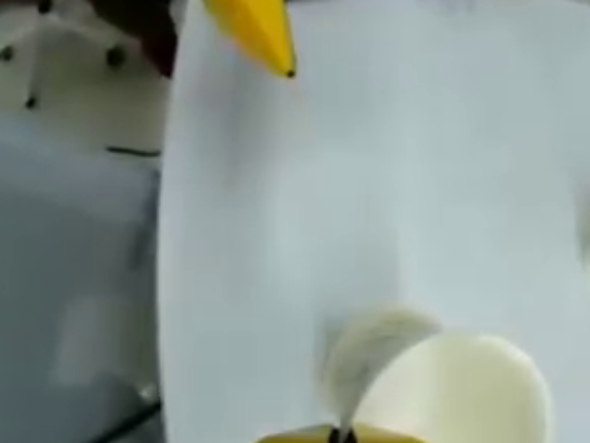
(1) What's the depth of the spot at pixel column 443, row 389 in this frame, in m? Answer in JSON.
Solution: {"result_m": 0.100}
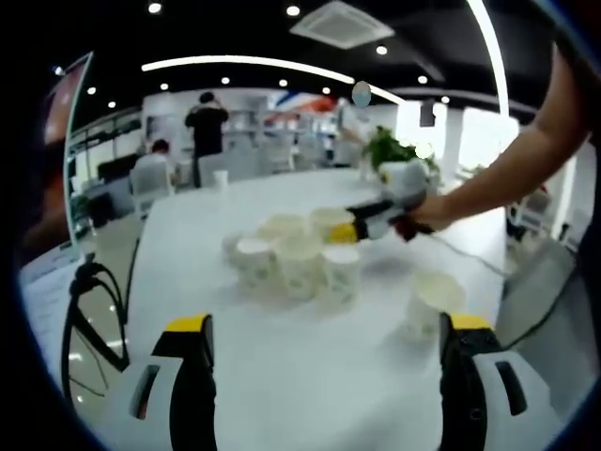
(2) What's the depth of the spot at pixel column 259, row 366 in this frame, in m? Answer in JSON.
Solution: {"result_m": 0.188}
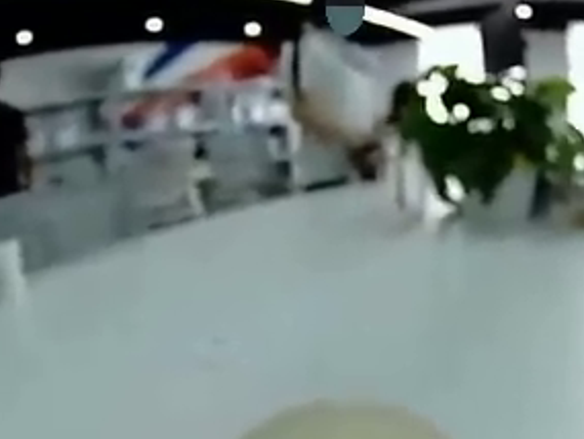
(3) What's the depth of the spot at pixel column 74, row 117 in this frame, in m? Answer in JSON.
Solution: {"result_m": 4.426}
